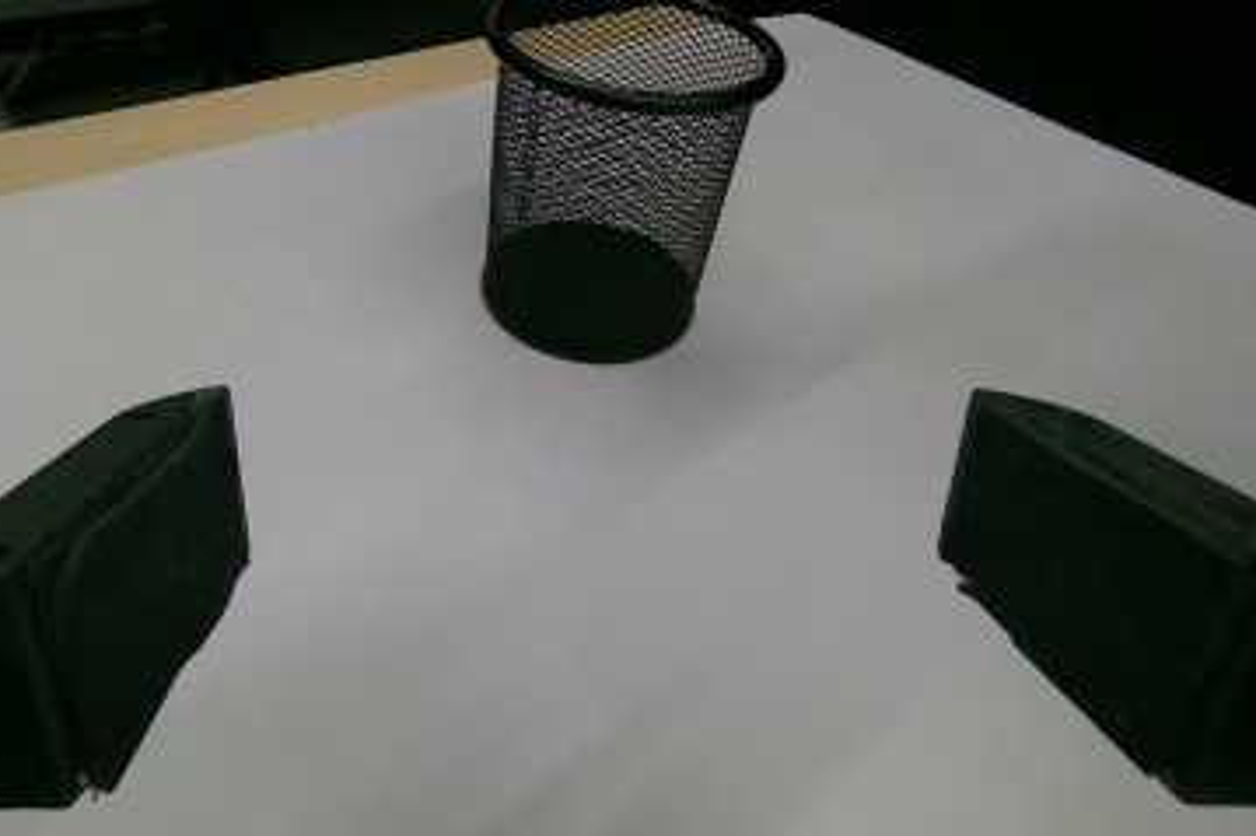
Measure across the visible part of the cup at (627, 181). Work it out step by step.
True span ≈ 7.6 cm
Endpoints: (492, 179), (730, 183)
Apparent span = √((730 - 492)² + (183 - 179)²) = 238 px
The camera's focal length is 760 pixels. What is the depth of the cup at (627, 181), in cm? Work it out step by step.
Depth = focal length · true span / apparent span = 760 · 7.6 / 238 = 24.3 cm
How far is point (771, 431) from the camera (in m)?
0.26
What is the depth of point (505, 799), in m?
0.17
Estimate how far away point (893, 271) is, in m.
0.34
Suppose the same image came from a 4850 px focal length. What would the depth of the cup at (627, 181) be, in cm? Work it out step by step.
Depth = focal length · true span / apparent span = 4850 · 7.6 / 238 = 154.9 cm
